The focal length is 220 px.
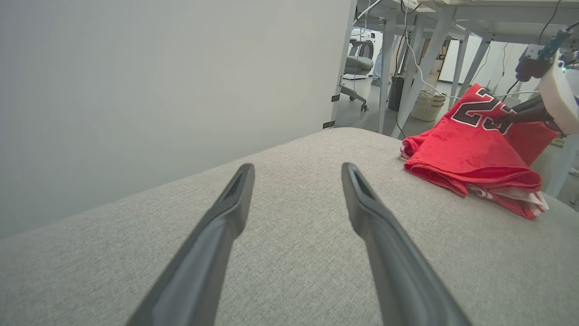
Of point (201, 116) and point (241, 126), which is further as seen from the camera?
point (241, 126)

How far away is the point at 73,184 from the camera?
14.96 inches

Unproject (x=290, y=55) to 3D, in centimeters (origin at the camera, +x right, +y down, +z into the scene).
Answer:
(0.5, -25.9, 56.4)

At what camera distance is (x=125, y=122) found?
1.297 ft

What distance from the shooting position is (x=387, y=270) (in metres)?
0.061

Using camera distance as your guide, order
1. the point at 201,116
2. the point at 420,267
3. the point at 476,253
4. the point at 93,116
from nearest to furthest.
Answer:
the point at 420,267, the point at 476,253, the point at 93,116, the point at 201,116

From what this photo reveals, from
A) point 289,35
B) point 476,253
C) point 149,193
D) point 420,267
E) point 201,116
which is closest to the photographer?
point 420,267

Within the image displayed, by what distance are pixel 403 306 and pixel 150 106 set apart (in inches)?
18.89

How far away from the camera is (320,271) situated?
0.179m

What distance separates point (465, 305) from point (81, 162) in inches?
21.91

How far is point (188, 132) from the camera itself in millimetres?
477

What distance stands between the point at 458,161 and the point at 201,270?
38.2cm

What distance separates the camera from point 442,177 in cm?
32.5

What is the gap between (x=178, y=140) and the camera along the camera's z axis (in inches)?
18.48

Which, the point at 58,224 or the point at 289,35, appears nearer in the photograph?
the point at 58,224

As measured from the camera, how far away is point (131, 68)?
370mm

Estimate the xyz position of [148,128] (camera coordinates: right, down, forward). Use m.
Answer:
(-0.273, -0.054, 0.424)

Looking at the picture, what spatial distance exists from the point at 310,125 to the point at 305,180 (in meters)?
0.447

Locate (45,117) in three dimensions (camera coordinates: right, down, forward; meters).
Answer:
(-0.377, -0.061, 0.322)

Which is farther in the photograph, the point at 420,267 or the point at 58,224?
the point at 58,224

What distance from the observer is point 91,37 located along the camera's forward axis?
1.051 feet

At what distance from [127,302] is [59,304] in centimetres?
4.6

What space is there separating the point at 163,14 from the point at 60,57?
0.168 meters
